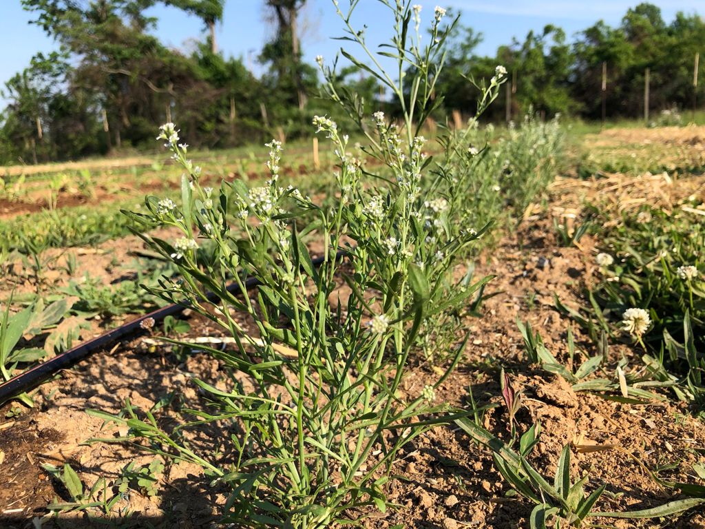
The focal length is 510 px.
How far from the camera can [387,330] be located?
1281 mm

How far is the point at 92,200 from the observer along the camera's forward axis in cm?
626

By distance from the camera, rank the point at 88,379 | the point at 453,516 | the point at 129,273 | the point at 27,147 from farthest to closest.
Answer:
the point at 27,147 > the point at 129,273 > the point at 88,379 > the point at 453,516

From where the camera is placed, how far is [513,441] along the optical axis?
163 centimetres

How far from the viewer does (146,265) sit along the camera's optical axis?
3.40 meters

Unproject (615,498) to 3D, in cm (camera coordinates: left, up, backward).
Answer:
(-74, -66, -144)

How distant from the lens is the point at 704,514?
134 cm

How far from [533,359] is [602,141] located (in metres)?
9.80

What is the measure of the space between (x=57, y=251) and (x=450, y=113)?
23357 millimetres

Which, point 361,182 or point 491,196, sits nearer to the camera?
point 361,182

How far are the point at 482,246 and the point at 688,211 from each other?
1316 millimetres

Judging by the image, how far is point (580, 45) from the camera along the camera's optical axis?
27.2m

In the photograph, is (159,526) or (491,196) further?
(491,196)

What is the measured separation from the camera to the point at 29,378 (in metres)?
2.06

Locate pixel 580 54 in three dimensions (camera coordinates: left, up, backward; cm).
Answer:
(-1208, 1113, -2722)

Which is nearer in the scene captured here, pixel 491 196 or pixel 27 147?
pixel 491 196

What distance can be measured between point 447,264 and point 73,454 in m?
1.44

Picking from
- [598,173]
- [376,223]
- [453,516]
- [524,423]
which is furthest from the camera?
[598,173]

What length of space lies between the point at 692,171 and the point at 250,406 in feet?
16.1

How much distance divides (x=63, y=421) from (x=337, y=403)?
48.3 inches

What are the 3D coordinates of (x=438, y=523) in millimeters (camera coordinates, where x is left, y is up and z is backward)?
(-245, -733, -1455)

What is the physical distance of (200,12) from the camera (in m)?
26.5

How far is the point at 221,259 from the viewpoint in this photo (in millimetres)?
1144
